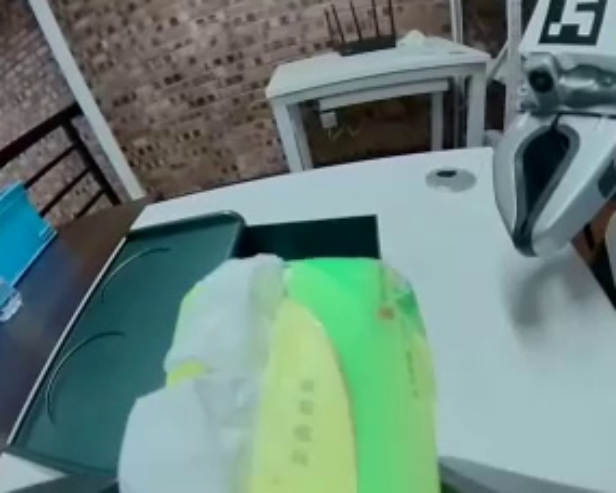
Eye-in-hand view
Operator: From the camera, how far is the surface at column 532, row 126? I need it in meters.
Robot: 0.212 m
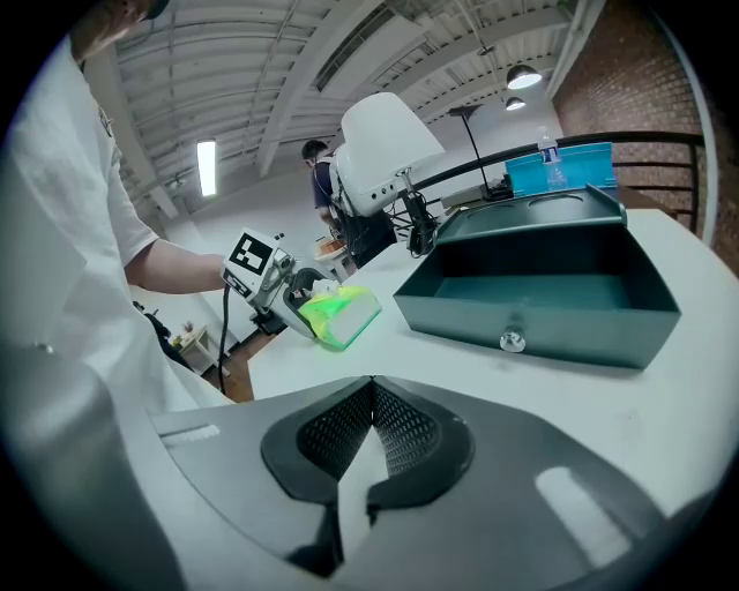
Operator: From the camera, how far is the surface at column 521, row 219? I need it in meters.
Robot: 0.170 m
